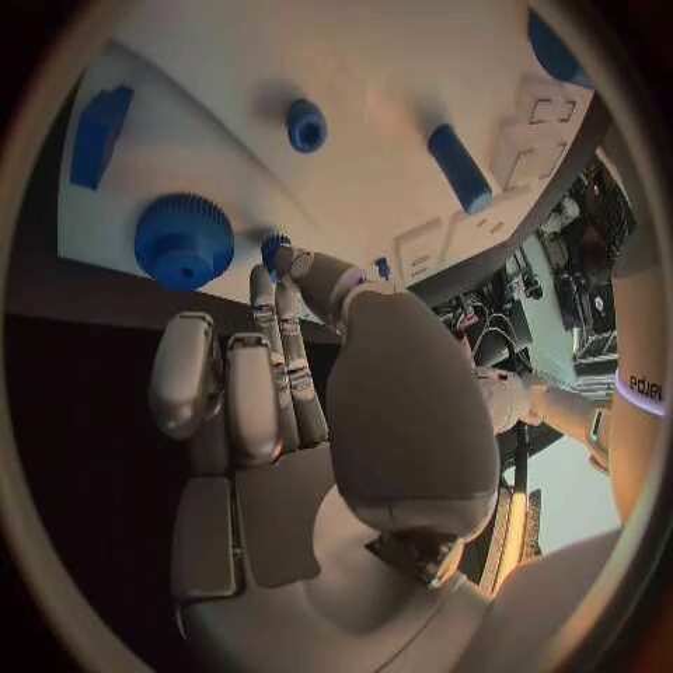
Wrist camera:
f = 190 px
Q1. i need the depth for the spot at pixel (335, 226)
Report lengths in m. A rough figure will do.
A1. 0.13 meters

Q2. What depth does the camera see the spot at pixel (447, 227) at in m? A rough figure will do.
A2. 0.17 meters

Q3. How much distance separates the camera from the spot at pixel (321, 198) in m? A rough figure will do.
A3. 0.10 meters

